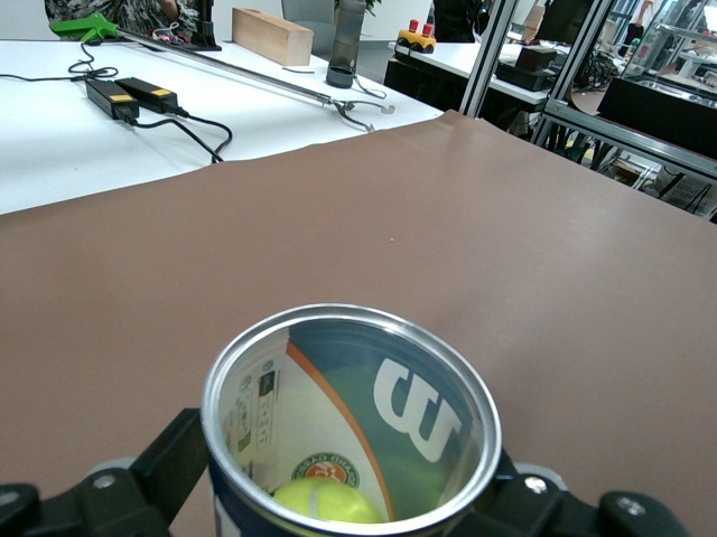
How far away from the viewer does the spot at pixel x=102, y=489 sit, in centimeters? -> Its depth is about 10.1 cm.
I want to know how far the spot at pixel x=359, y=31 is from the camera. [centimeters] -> About 116.7 cm from the camera.
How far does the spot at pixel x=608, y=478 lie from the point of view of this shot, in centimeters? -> The camera is 35.5 cm from the spot at pixel x=608, y=478.
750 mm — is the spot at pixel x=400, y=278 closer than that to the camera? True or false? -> true
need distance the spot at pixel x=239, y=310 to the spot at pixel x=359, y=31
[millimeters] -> I get 1023 mm.
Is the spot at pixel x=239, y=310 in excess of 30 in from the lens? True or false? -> false
